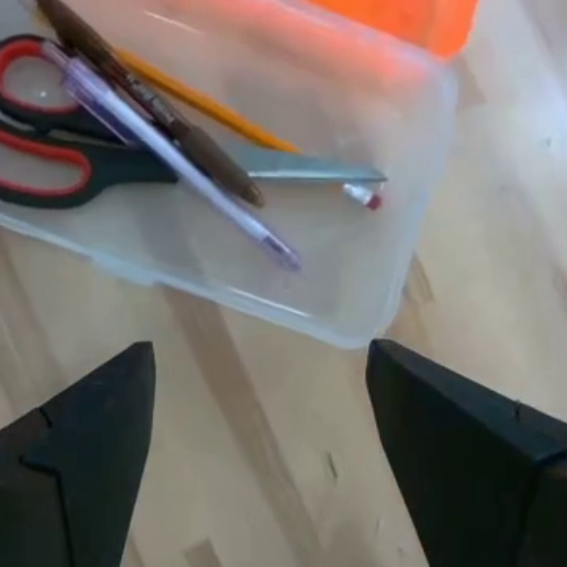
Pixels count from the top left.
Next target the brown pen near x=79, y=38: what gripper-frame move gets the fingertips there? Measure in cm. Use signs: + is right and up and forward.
-7.6, 7.8, 15.3

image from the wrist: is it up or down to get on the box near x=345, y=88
up

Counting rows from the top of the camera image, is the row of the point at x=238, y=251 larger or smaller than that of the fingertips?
smaller

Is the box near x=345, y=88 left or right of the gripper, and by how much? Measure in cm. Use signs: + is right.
4.8

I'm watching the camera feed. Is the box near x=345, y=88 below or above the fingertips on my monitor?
above

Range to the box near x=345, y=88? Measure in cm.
25.3

